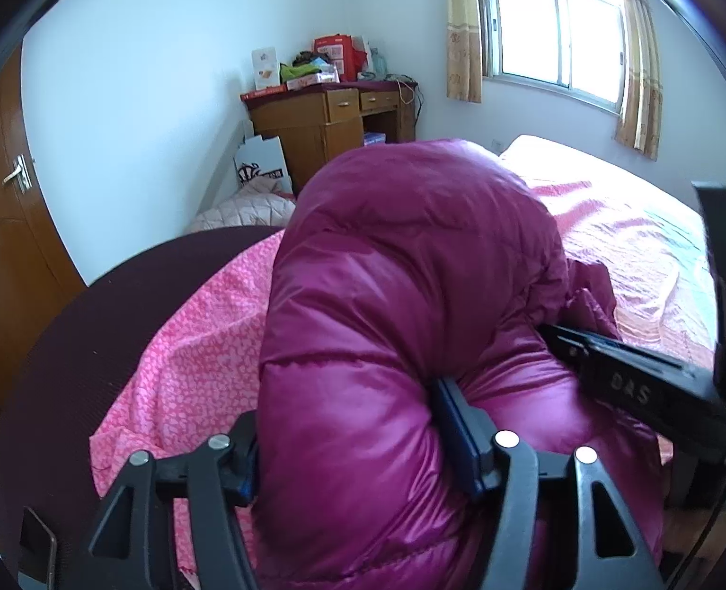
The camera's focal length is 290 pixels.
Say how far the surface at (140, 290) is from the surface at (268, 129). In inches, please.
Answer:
51.9
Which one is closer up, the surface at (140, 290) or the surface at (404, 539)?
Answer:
surface at (404, 539)
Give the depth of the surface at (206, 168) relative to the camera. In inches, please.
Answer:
46.2
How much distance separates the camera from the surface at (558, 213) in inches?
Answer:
11.4
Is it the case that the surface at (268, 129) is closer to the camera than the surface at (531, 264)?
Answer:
No.
